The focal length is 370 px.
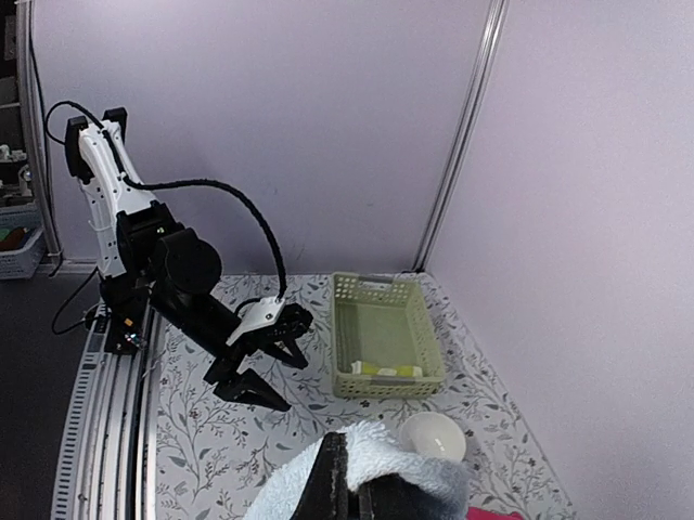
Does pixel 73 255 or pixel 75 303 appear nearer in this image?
pixel 75 303

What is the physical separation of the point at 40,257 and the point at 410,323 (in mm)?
961

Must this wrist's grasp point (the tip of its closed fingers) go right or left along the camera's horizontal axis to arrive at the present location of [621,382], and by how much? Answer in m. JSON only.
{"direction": "right", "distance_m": 0.438}

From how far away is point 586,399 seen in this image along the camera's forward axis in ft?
1.724

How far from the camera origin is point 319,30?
2.164 feet

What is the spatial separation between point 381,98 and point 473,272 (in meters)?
0.467

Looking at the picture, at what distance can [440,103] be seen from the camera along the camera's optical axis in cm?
82.0

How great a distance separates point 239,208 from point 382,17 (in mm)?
546

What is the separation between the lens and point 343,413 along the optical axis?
0.629 meters

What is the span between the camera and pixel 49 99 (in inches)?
22.24

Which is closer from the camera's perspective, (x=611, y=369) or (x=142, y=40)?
(x=611, y=369)

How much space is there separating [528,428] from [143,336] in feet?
2.662

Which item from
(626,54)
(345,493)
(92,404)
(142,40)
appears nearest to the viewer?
(345,493)

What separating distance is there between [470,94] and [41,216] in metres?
1.097

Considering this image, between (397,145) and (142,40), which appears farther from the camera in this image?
(397,145)

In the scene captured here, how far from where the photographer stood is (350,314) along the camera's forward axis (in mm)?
848

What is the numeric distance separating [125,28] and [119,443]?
2.525ft

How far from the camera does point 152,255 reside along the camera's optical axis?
352mm

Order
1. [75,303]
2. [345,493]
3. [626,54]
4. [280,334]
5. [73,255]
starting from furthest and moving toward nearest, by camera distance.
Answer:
[73,255] > [75,303] > [626,54] > [280,334] > [345,493]

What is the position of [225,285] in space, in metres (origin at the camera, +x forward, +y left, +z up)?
(0.852, 0.296, -0.067)

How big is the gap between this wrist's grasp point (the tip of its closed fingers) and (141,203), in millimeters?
414

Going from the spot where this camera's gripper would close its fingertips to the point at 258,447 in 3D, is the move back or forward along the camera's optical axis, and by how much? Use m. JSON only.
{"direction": "forward", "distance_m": 0.446}

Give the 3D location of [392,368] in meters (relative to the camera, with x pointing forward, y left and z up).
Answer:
(0.668, -0.081, -0.209)

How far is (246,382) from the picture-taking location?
1.192ft

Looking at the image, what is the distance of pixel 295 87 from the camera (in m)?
0.721

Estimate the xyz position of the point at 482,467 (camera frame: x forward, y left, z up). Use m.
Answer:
(0.566, -0.241, -0.381)

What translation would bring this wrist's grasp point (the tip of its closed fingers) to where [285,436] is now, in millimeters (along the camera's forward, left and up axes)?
(476, 108, -250)
